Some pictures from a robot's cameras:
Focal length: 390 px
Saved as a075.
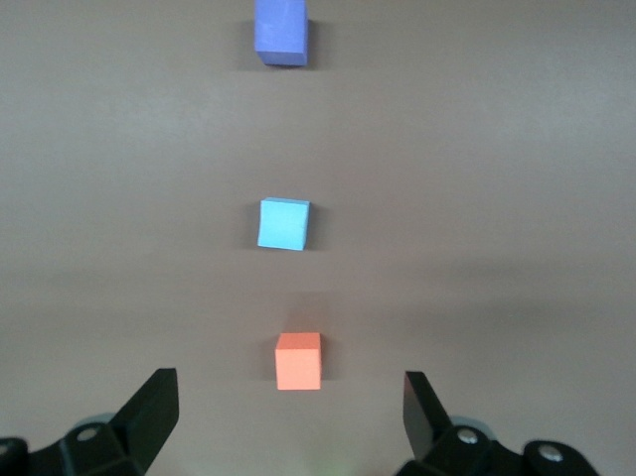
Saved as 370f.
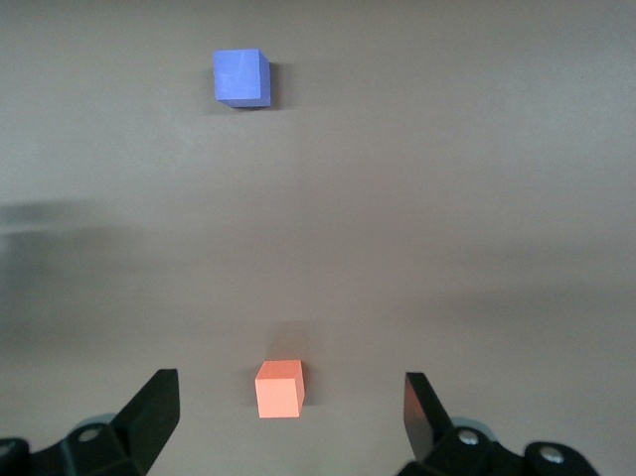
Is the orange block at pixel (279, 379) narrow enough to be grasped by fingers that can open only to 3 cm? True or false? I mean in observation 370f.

False.

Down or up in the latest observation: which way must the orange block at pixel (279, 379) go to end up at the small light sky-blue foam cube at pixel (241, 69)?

Up.

